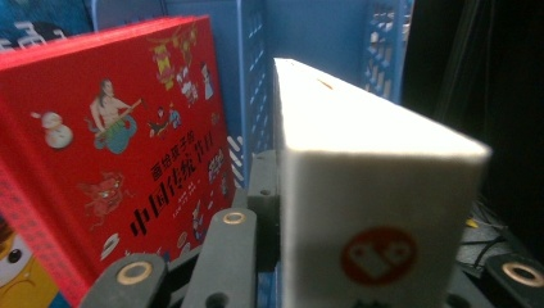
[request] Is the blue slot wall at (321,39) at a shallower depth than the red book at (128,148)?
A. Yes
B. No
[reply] B. No
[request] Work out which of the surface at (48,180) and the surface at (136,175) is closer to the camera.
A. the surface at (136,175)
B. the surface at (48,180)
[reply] B. the surface at (48,180)
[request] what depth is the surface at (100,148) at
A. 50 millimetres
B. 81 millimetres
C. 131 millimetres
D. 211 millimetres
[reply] C. 131 millimetres
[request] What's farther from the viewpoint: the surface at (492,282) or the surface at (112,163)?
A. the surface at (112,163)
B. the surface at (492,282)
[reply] A. the surface at (112,163)
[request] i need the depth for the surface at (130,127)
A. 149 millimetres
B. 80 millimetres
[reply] A. 149 millimetres
